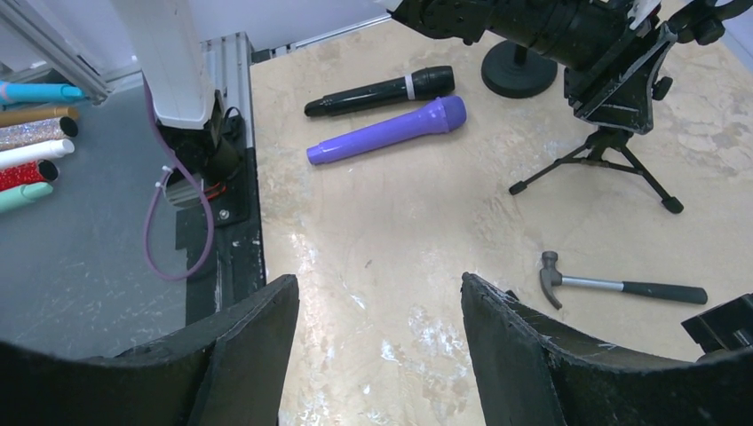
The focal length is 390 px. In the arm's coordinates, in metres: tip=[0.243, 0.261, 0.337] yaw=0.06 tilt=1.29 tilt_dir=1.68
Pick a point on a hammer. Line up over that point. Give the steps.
Hammer: pixel (691, 295)
Spot straight below the gripper: (431, 370)
Offset right in the image ≈ 0.279 m
Offset up in the image ≈ 0.065 m
Image right, in the arm's axes = (cos(yaw), sin(yaw)) = (cos(0.06), sin(0.06)) = (0.998, 0.060)
Image up, in the arm's axes = (-sin(yaw), cos(yaw)) = (-0.060, 0.998)
Move = offset right × image right + offset up × image up = 0.279 × (0.998, 0.060) + 0.065 × (-0.060, 0.998) = (0.275, 0.082) m
New position = tip + move = (0.243, 0.261) + (0.275, 0.082) = (0.518, 0.343) m
Distance to move = √(0.275² + 0.082²) = 0.287 m
Lined up already (within 0.02 m)? 0.287 ≥ 0.02, so no
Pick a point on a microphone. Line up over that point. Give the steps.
Microphone: pixel (440, 117)
Spot straight below the gripper: (431, 370)
Offset right in the image ≈ 0.034 m
Offset up in the image ≈ 0.318 m
Image right, in the arm's axes = (cos(yaw), sin(yaw)) = (cos(0.06), sin(0.06)) = (0.998, 0.060)
Image up, in the arm's axes = (-sin(yaw), cos(yaw)) = (-0.060, 0.998)
Move = offset right × image right + offset up × image up = 0.034 × (0.998, 0.060) + 0.318 × (-0.060, 0.998) = (0.015, 0.319) m
New position = tip + move = (0.243, 0.261) + (0.015, 0.319) = (0.258, 0.580) m
Distance to move = √(0.015² + 0.319²) = 0.319 m
Lined up already (within 0.02 m)? 0.319 ≥ 0.02, so no
